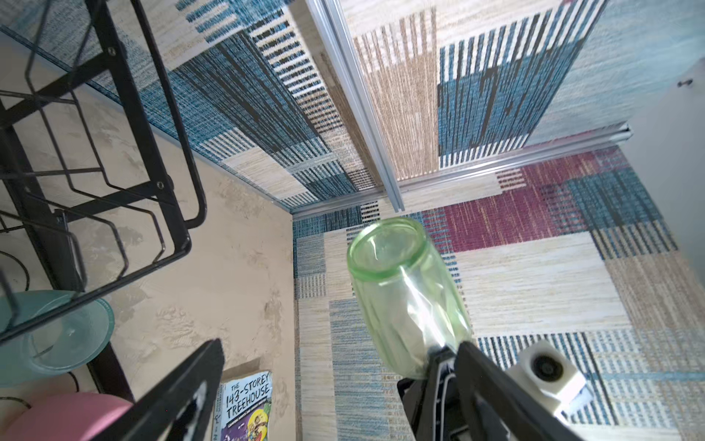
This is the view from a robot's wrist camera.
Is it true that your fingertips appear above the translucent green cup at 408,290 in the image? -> No.
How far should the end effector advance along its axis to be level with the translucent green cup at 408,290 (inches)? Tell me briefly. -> The translucent green cup at 408,290 is 2.6 in ahead.
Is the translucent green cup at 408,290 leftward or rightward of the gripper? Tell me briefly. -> Right, I think.
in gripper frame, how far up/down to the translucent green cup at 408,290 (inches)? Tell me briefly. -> Move 1.3 in down.
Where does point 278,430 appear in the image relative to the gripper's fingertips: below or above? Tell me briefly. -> Point 278,430 appears below the gripper's fingertips in the image.
